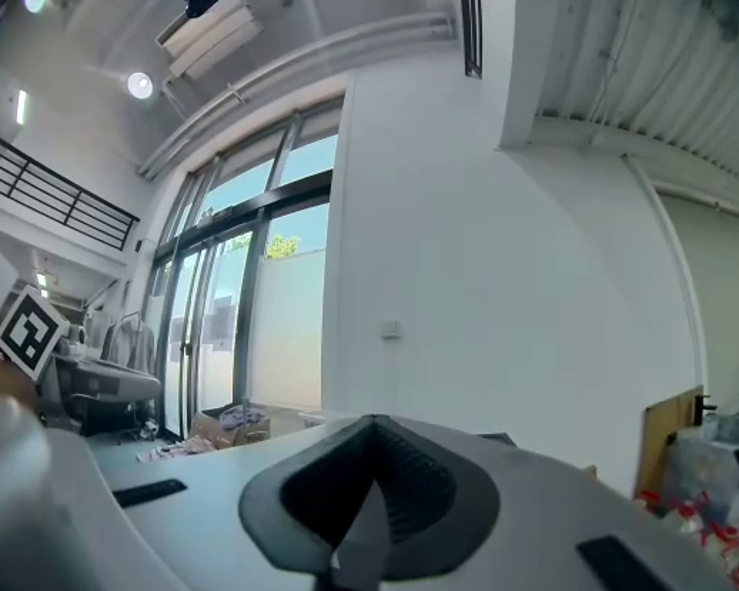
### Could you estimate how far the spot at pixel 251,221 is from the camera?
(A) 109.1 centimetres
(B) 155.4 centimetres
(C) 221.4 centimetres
(C)

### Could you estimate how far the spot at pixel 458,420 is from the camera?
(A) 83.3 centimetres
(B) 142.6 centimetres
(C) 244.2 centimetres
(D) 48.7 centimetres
(A)

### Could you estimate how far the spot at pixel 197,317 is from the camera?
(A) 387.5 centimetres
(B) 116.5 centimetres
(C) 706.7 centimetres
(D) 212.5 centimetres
(D)

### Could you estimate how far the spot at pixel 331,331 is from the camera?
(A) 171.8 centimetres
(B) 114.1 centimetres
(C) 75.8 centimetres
(B)

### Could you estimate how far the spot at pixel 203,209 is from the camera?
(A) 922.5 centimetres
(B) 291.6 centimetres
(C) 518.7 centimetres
(B)

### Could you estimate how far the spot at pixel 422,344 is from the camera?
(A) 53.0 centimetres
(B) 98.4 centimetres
(B)

